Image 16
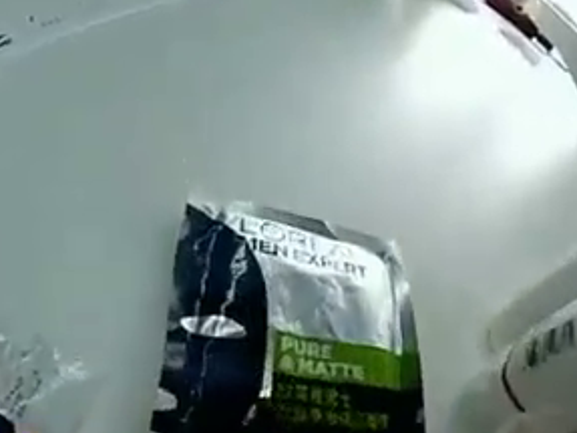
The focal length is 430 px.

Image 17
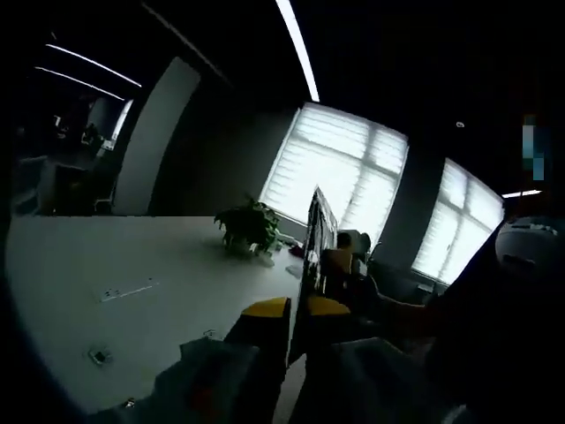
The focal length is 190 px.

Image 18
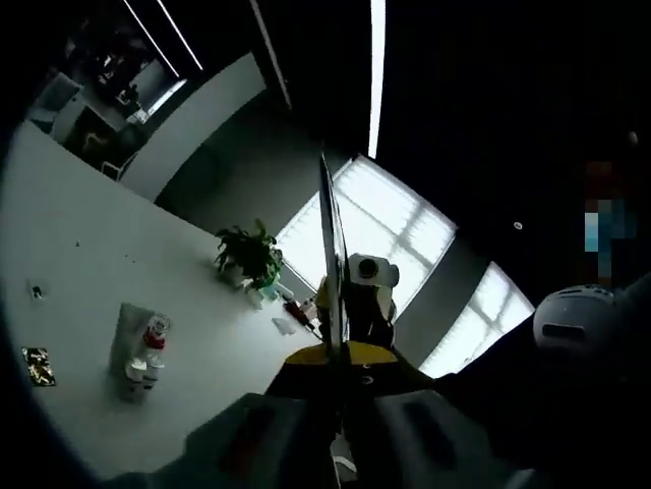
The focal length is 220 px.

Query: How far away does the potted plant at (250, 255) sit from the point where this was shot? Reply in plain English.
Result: The photo places the potted plant at (250, 255) at a depth of 104.8cm.
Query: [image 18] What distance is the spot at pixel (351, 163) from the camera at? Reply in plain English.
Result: The camera's distance to the spot at pixel (351, 163) comes out to 290.1cm.
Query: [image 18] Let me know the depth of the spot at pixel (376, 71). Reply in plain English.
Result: The depth of the spot at pixel (376, 71) is 128.4cm.
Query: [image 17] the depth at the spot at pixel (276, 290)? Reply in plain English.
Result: Judging by eye, the spot at pixel (276, 290) is 86.3cm from the camera.
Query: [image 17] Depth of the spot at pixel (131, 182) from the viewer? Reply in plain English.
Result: The range from the camera to the spot at pixel (131, 182) is 204.5cm.
